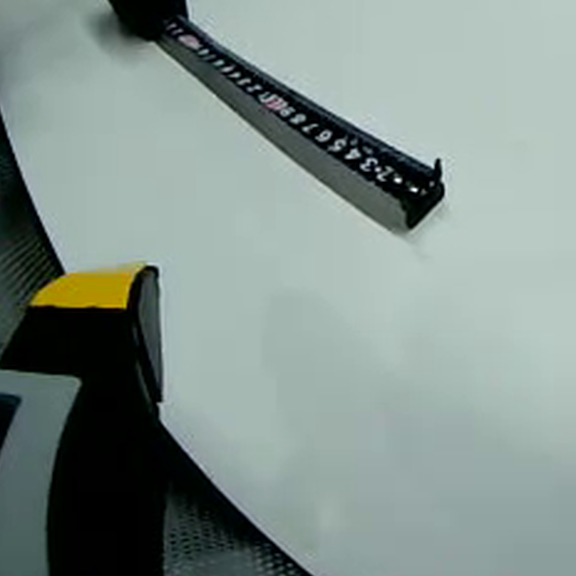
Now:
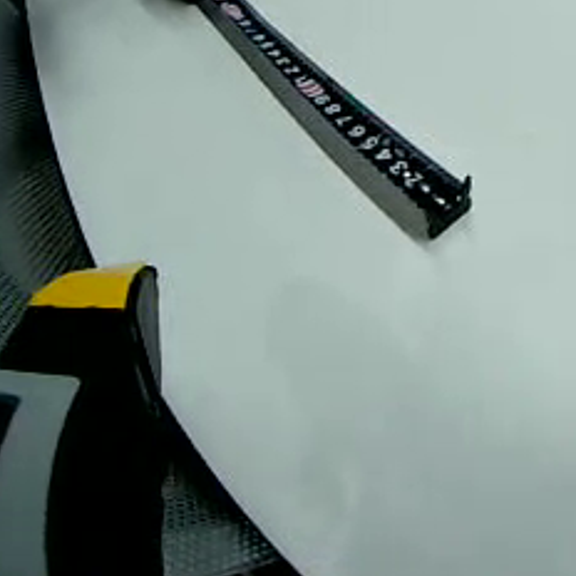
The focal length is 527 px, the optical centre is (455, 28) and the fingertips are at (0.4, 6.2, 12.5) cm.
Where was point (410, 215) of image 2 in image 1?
[386, 208]
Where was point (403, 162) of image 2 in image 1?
[373, 159]
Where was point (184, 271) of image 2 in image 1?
[169, 292]
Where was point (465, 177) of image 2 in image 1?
[435, 162]
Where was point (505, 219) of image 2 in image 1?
[483, 210]
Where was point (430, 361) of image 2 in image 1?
[426, 350]
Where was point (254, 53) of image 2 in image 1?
[215, 78]
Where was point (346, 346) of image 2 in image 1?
[338, 346]
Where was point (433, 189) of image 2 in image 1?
[405, 180]
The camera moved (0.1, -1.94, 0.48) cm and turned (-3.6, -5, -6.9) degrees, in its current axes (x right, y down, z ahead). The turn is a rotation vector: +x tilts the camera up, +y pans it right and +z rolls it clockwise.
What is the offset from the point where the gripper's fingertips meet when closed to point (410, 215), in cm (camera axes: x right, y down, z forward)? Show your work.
Same point in image 1: (386, 208)
Lens distortion: small
Corrected for the turn = (386, 208) rotated by (3.6, 5, 6.9) degrees = (415, 164)
Disparity in y = 164 - 215 = -51 px
Pixels from centre = 164 - 28 = 136 px
Depth = (focal length × move down - pixels from centre × move ahead) / disparity = (527 × (-1.94) - 136 × 0.48) / (-51) = (-1022.38 - 65.28) / (-51) = -1087.66 / (-51) = 21.3 cm
Right of the camera ≈ -1.9 cm
Down from the camera ≈ 8.0 cm
From the fingertips = (right, down, depth) - fingertips = (-1.9, 8.0, 21.3) - (0.4, 6.2, 12.5) = (-2.3, 1.8, 8.8) cm
Would closing now pinch that exact spot? no
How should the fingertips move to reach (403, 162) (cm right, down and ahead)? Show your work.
Same point in image 1: (373, 159)
Lens distortion: small
Corrected for the turn = (373, 159) rotated by (3.6, 5, 6.9) degrees = (407, 115)
Disparity in y = 115 - 162 = -47 px
Pixels from centre = 115 - 28 = 87 px
Depth = (focal length × move down - pixels from centre × move ahead) / disparity = (527 × (-1.94) - 87 × 0.48) / (-47) = (-1022.38 - 41.76) / (-47) = -1064.14 / (-47) = 22.6 cm
Right of the camera ≈ -2.3 cm
Down from the camera ≈ 5.9 cm
From the fingertips = (right, down, depth) - fingertips = (-2.3, 5.9, 22.6) - (0.4, 6.2, 12.5) = (-2.7, -0.3, 10.1) cm
Would closing now pinch that exact spot? no
